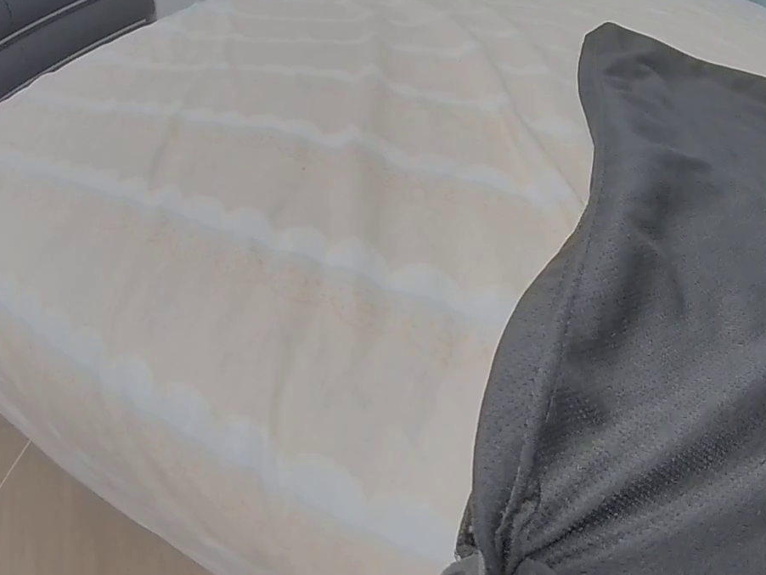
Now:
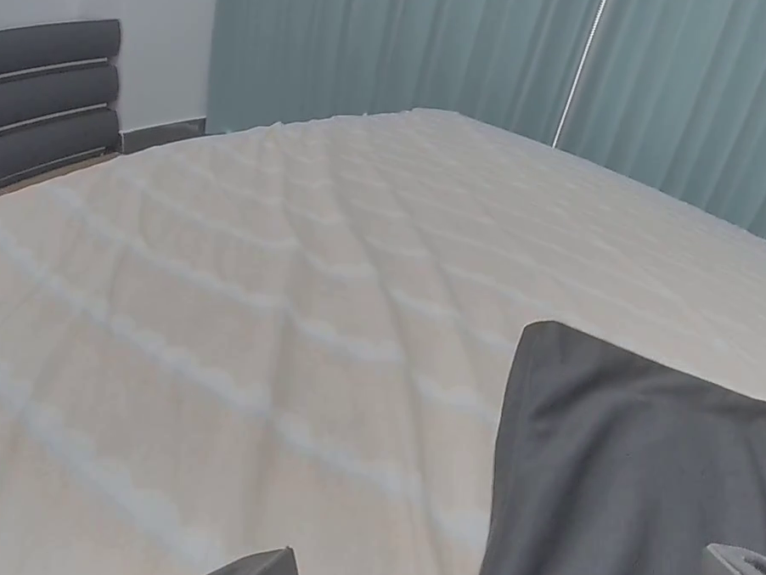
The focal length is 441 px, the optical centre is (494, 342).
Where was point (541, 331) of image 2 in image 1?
[601, 31]
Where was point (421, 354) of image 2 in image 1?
[500, 53]
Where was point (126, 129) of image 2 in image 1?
hidden
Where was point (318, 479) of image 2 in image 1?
[429, 105]
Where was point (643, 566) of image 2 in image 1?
[710, 151]
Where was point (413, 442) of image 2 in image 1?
[503, 88]
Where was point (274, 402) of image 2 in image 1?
[384, 77]
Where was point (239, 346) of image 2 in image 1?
[347, 59]
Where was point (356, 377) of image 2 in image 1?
[448, 63]
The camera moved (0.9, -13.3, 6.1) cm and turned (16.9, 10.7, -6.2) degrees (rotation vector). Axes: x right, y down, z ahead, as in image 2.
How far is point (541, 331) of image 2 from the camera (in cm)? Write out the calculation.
In image 1: (601, 31)
Lens distortion: too large to triangulate
Depth by eye: about 32.0 cm
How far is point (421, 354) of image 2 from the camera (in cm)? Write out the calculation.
In image 1: (500, 53)
Lens distortion: too large to triangulate
Depth by eye: about 28.4 cm
